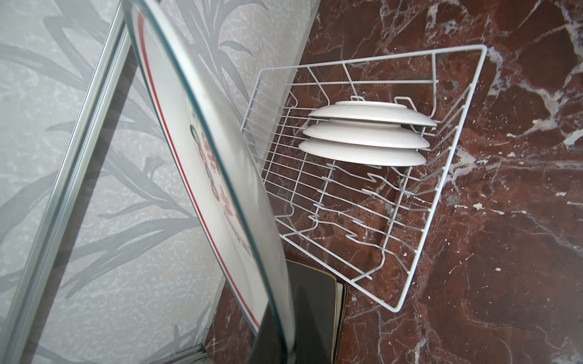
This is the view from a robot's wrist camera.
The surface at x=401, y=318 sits 13.4 in from the camera.
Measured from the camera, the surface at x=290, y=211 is 20.7 in away.
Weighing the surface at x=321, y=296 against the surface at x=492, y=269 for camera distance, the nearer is the surface at x=492, y=269.
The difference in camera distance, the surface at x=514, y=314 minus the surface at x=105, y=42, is -2.7 in.
